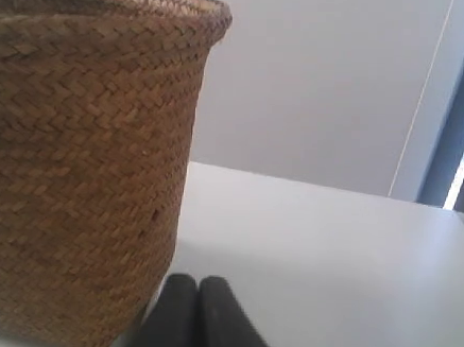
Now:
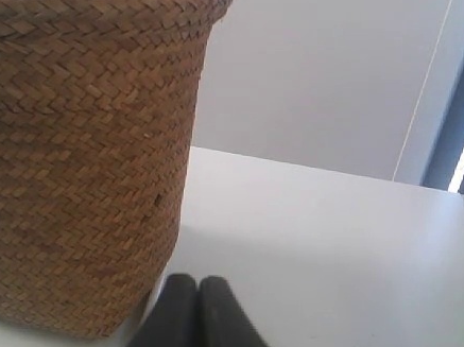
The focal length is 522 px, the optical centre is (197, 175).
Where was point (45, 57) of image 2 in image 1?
[46, 77]
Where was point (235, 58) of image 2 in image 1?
[233, 73]
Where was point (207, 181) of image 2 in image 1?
[204, 196]
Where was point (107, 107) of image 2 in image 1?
[107, 126]
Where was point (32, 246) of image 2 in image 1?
[29, 261]
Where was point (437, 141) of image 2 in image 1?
[434, 157]
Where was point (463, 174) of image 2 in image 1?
[458, 190]
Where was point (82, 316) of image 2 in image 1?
[78, 331]
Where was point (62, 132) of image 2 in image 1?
[61, 149]
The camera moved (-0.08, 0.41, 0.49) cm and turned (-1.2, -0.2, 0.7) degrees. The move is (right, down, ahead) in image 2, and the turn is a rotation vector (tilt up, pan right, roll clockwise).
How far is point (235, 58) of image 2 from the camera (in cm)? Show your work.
Same point in image 1: (233, 73)
Lens distortion: small
Corrected for the turn = (233, 73) rotated by (1.2, 0.2, -0.7) degrees = (234, 61)
Parallax in y = 61 − 58 = 3 px, too small to triangulate
Depth by eye ≈ 100.6 cm
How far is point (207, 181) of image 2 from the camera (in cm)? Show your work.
Same point in image 1: (204, 196)
Lens distortion: small
Corrected for the turn = (204, 196) rotated by (1.2, 0.2, -0.7) degrees = (206, 185)
Parallax in y = 185 − 181 = 4 px, too small to triangulate
Depth by eye ≈ 64.3 cm
